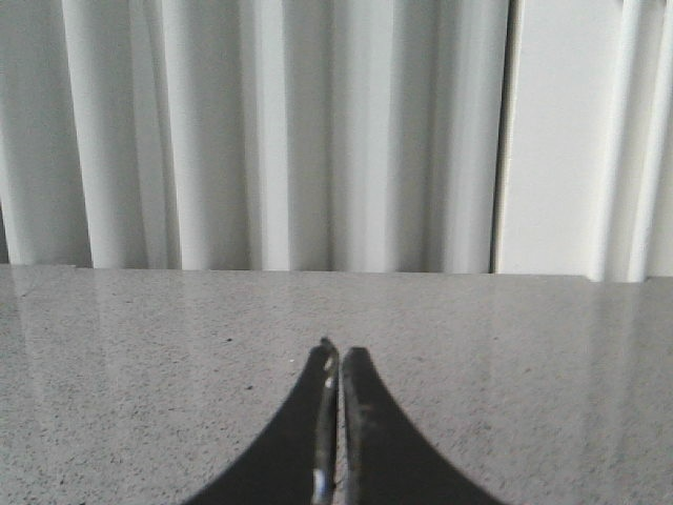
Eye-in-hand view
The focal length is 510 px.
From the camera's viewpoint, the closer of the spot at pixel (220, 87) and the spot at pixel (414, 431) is the spot at pixel (414, 431).
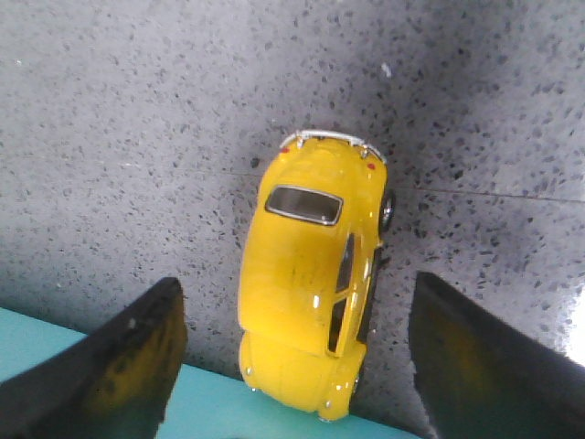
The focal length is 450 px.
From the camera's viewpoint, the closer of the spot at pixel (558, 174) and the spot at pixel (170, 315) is the spot at pixel (170, 315).
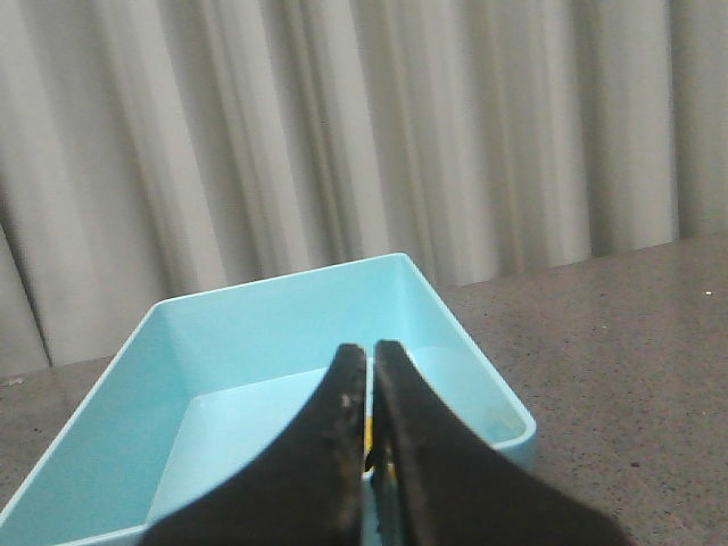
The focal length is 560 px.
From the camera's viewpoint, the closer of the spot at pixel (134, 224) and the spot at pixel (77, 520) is the spot at pixel (77, 520).
